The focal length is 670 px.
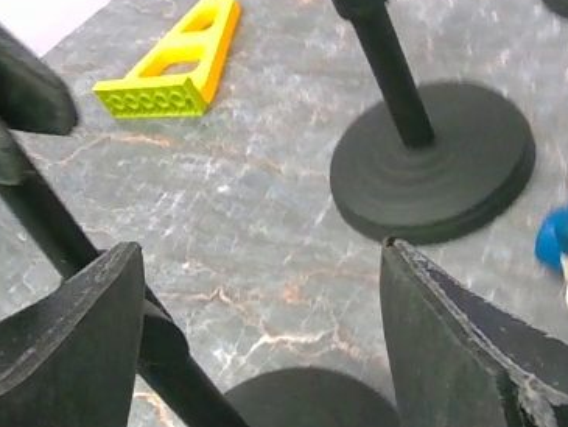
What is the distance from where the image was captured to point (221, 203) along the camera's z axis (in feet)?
1.384

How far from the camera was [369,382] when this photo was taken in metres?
0.303

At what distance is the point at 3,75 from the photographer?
149 mm

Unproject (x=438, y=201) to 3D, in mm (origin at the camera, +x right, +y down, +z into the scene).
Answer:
(75, -6, 332)

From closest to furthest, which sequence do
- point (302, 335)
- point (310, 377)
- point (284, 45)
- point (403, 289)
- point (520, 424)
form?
point (520, 424) → point (403, 289) → point (310, 377) → point (302, 335) → point (284, 45)

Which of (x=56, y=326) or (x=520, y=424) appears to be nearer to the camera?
(x=520, y=424)

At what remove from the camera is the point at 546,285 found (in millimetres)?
297

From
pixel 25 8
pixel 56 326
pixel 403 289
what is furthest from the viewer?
pixel 25 8

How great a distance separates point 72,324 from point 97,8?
0.703 meters

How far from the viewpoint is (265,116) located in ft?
1.516

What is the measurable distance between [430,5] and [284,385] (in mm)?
293

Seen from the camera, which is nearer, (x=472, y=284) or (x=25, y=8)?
(x=472, y=284)

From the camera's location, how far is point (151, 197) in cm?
45.7

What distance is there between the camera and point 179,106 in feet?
1.657

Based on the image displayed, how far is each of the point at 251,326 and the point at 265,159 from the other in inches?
4.83

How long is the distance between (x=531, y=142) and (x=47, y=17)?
594 mm

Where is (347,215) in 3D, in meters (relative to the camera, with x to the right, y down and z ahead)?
(0.034, 0.001, 0.359)

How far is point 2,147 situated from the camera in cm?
14.0

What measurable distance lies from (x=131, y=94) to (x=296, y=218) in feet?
0.656

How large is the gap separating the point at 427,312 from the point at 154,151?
405 millimetres

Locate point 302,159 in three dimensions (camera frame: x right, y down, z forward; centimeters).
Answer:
(1.1, -3.4, 41.6)

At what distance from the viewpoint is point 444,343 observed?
0.098 m

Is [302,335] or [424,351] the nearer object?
[424,351]
